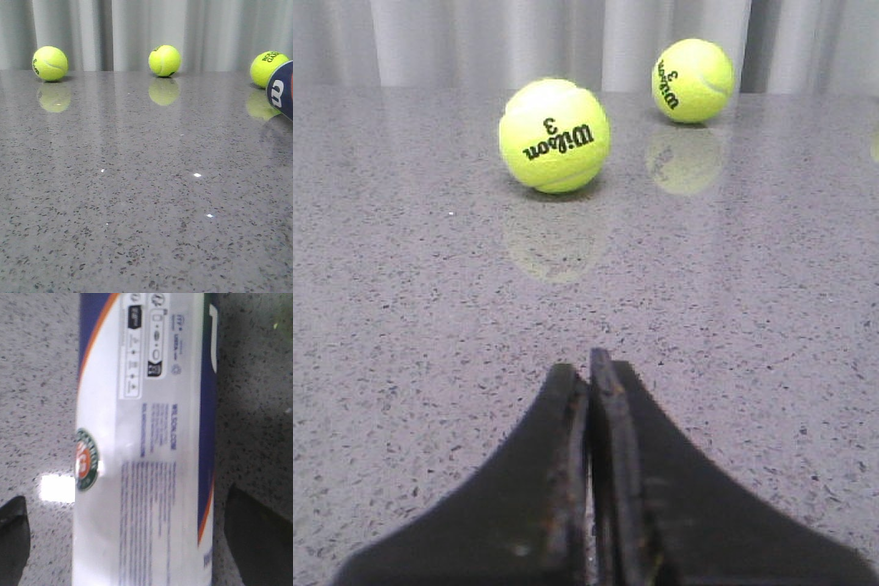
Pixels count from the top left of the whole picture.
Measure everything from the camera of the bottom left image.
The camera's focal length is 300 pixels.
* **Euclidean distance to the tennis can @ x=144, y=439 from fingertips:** 0.031 metres.
